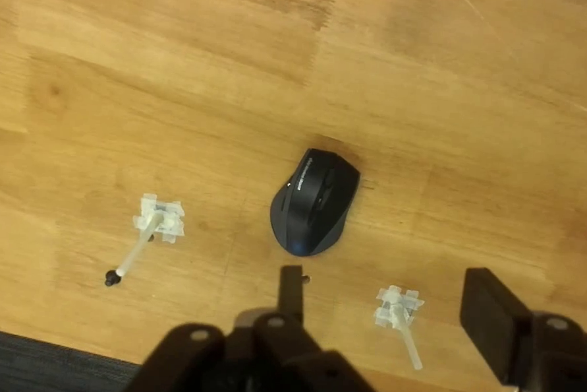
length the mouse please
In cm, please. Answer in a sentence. Judging from the image, the mouse is about 9.7 cm long.
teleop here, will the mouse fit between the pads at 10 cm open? Yes.
